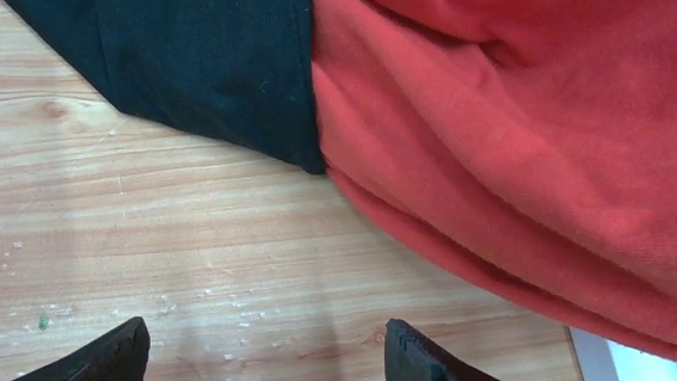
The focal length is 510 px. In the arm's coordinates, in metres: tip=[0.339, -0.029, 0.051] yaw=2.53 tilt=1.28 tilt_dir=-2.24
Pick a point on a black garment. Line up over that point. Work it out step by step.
Black garment: at (189, 48)
Where the gripper would land: (250, 363)
Offset right in the image ≈ -0.031 m
Offset up in the image ≈ 0.097 m
Image right, in the arm's axes = (cos(yaw), sin(yaw)) = (cos(2.53), sin(2.53)) = (-0.819, 0.574)
Image up, in the arm's axes = (-sin(yaw), cos(yaw)) = (-0.574, -0.819)
Move = offset right × image right + offset up × image up = -0.031 × (-0.819, 0.574) + 0.097 × (-0.574, -0.819) = (-0.030, -0.097) m
New position = tip + move = (0.339, -0.029) + (-0.030, -0.097) = (0.309, -0.126) m
Distance to move = √((-0.030)² + (-0.097)²) = 0.102 m
Lined up before the move (within 0.02 m)? 0.102 ≥ 0.02, so no
